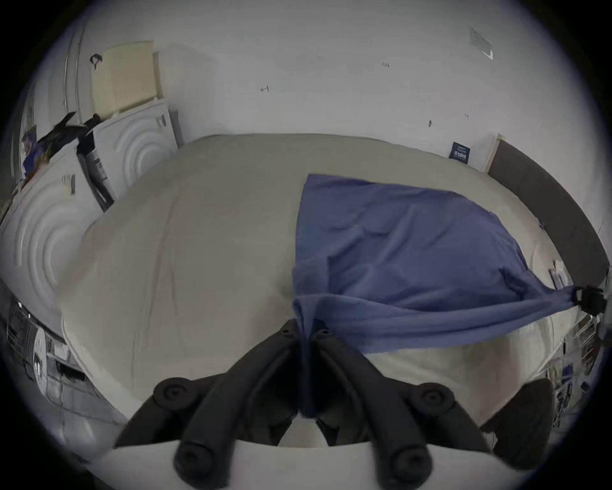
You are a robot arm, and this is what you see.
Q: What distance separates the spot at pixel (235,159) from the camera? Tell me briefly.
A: Maybe 55 centimeters.
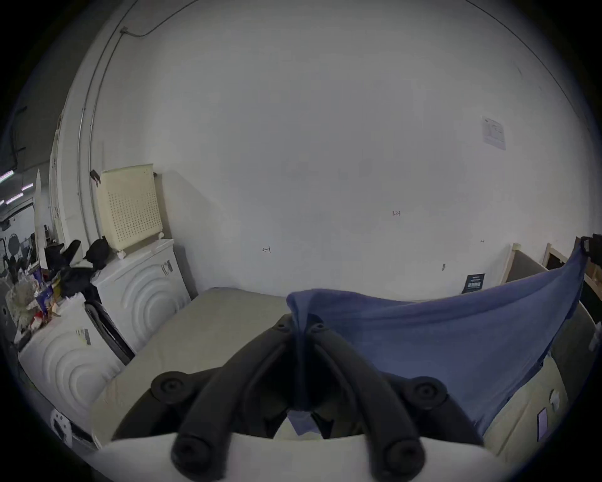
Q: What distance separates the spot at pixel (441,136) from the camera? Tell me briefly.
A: Maybe 56 centimeters.
